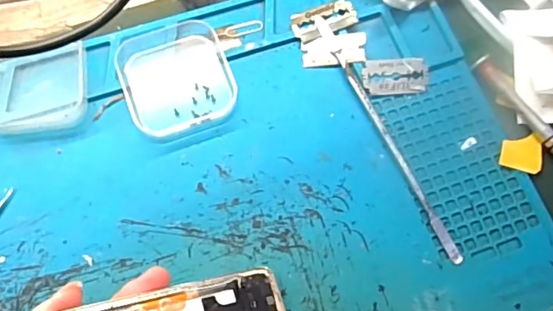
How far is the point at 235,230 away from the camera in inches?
11.91

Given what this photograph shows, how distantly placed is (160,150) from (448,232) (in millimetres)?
173

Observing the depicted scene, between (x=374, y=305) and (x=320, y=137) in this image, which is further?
(x=320, y=137)

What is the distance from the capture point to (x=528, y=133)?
12.86 inches

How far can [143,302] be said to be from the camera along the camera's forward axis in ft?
0.803

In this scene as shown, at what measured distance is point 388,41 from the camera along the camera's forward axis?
0.344 meters

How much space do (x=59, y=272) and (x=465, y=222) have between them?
229 millimetres

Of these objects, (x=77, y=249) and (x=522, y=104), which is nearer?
(x=77, y=249)

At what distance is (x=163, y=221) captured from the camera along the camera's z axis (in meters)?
0.304

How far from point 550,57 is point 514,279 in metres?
0.139

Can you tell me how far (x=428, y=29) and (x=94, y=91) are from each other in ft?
0.711

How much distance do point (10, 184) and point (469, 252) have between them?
265 mm

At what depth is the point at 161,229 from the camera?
302 millimetres

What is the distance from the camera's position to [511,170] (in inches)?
12.47

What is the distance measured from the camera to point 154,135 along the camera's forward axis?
32.0cm

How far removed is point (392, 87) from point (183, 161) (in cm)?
13.6

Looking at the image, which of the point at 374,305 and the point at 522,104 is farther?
the point at 522,104

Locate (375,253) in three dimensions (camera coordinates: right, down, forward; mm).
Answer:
(55, 55, 299)

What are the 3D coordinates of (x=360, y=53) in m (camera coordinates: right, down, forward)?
(0.053, -0.065, 0.338)

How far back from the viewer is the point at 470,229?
306 millimetres

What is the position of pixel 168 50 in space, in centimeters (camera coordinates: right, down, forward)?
(-6.8, -6.6, 33.7)
